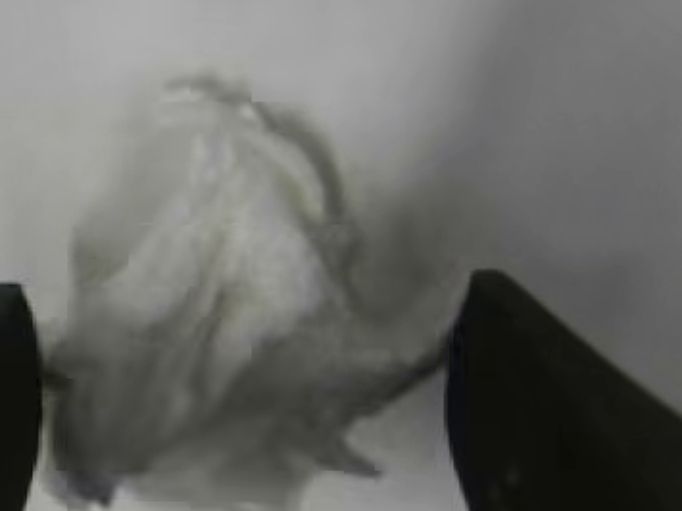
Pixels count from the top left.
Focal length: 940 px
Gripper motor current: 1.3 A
**Question:** Distance of the wad near x=223, y=312 from the lens, in metres? Just the number.
**Answer:** 0.122

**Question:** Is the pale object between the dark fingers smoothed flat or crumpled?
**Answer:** The pale object is crumpled.

**Question:** distance from camera to point x=266, y=187, in metres? Just the number.
**Answer:** 0.123

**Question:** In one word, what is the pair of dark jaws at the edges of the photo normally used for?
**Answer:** Gripping

**Question:** Next, the distance between point x=2, y=364 and the wad near x=223, y=312. In metres, please. Just the number.
**Answer:** 0.029

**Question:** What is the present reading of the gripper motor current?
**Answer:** 1.3 A

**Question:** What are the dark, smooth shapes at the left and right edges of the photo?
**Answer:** They appear to be the fingers of the gripper.

